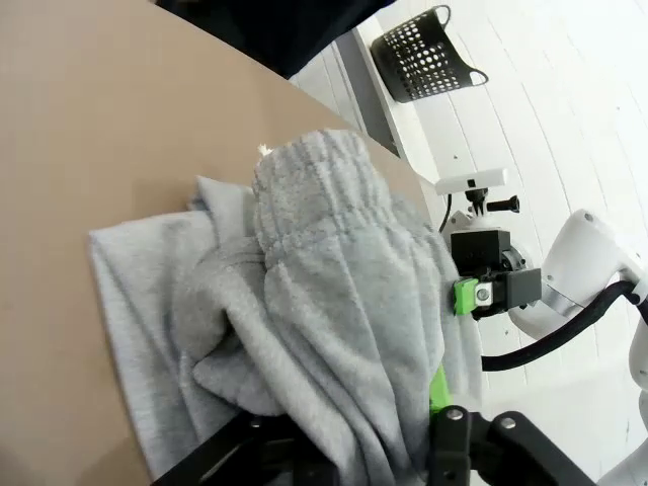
Looking at this photo, what's the depth of the spot at [54, 310]? Reply in plain English. -> Maybe 96 millimeters.
How far back from the lens is the spot at [173, 69]? Reply in plain English. -> Close to 175 millimeters.
Given the pants located at [334, 304] and the spot at [550, 194], return the one closer to the camera. Reply in plain English. -> I'd say the pants located at [334, 304].
